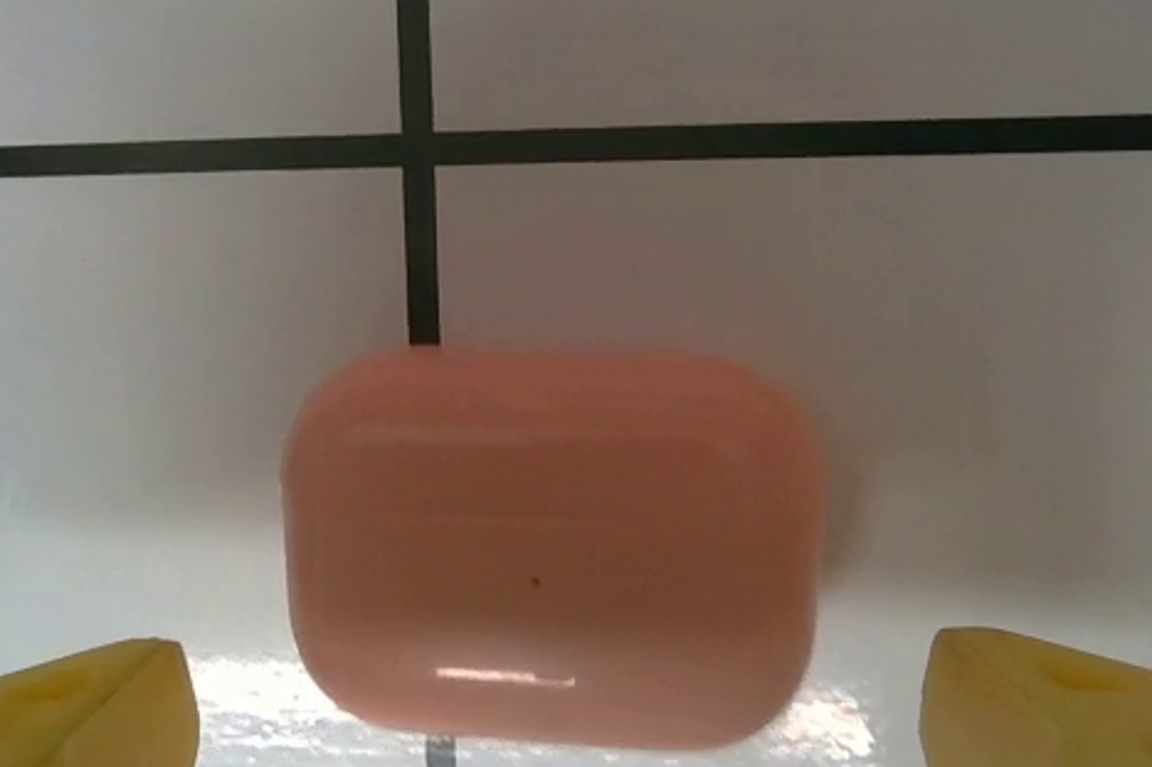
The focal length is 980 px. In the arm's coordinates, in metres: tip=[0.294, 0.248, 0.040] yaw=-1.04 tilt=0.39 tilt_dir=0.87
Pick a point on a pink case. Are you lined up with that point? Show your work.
Pink case: at (556, 548)
Spot straight below the gripper: (567, 646)
Error right in the picture: about -0.001 m
Error up in the picture: about 0.010 m
Picture right, in the arm's axes = (cos(yaw), sin(yaw)) = (cos(-1.04), sin(-1.04)) = (0.506, -0.862)
Picture up, in the arm's axes = (-sin(yaw), cos(yaw)) = (0.862, 0.506)
Move = error right * picture right + error up * picture up = -0.001 * (0.506, -0.862) + 0.010 * (0.862, 0.506) = (0.008, 0.006) m
Goal = tip + move = (0.294, 0.248) + (0.008, 0.006) = (0.302, 0.254) m
Distance to move = sqrt(0.008^2 + 0.006^2) = 0.010 m
Lined up (within 0.02 m)? 0.010 < 0.02, so yes
